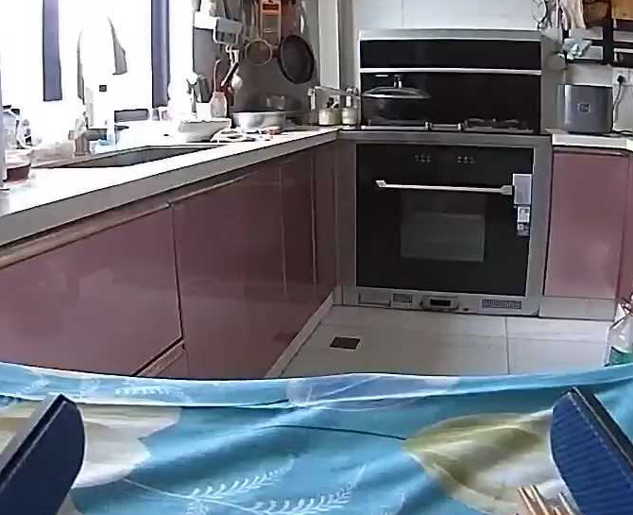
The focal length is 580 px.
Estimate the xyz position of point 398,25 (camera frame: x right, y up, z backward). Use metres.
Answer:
(0.421, 1.190, -2.805)

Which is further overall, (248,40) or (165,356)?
(248,40)

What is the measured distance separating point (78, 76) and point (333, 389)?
147.1cm

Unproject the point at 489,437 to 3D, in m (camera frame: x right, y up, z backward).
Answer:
(0.118, -0.124, -0.373)

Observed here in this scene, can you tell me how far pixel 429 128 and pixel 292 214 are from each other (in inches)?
31.27

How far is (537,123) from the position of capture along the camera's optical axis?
256.6 cm

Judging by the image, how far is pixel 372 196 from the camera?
252.0 cm

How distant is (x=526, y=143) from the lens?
89.10 inches

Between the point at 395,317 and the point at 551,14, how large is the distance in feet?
5.51

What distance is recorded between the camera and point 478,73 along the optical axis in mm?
2604

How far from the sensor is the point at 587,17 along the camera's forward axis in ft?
8.11

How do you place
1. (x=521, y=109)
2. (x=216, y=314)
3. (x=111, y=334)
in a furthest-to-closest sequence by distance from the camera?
1. (x=521, y=109)
2. (x=216, y=314)
3. (x=111, y=334)

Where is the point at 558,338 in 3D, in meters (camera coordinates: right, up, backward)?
(0.991, -0.339, -2.228)

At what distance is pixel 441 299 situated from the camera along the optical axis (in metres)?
2.56

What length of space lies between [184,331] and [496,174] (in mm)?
1566

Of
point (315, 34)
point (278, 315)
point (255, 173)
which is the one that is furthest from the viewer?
point (315, 34)

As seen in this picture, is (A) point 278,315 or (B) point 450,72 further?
(B) point 450,72

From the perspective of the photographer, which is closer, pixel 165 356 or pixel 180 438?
pixel 180 438

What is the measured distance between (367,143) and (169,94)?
0.89 m

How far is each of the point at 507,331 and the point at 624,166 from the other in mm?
851

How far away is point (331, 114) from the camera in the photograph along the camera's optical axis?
2.79m

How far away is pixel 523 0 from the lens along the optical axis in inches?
101.96

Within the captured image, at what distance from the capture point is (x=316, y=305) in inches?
93.62
